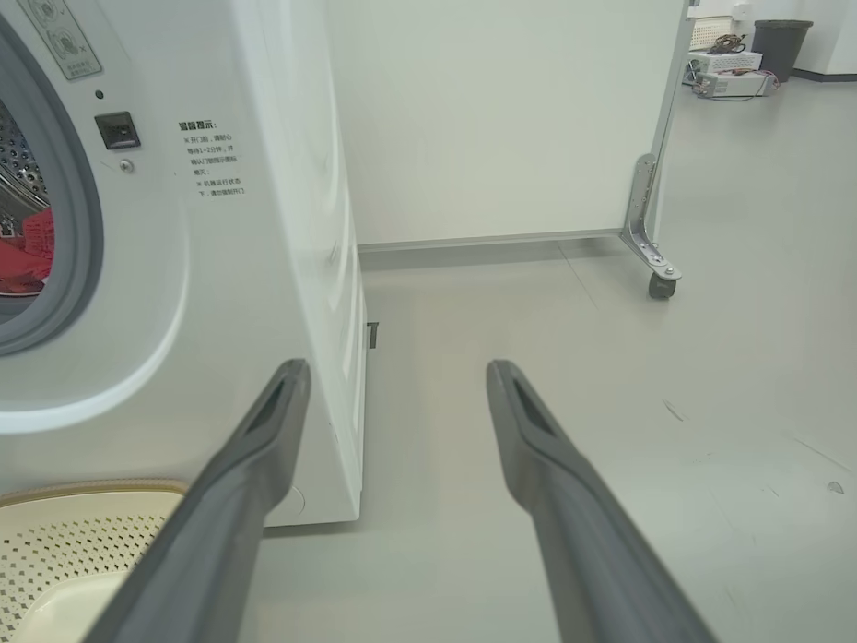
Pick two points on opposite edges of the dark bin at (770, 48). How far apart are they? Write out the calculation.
True span ≈ 22.7 cm
Endpoints: (752, 46), (799, 52)
Span in the image = √((799 − 752)² + (52 − 46)²) = 47 px
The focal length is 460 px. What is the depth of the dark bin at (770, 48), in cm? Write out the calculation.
Depth = focal length × true span ÷ span in the image = 460 × 22.7 ÷ 47 = 222.2 cm
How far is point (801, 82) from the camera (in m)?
2.162
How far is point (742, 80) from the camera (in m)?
2.003
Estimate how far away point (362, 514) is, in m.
0.547
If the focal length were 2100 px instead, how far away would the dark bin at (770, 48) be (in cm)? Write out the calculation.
Depth = focal length × true span ÷ span in the image = 2100 × 22.7 ÷ 47 = 1014.3 cm
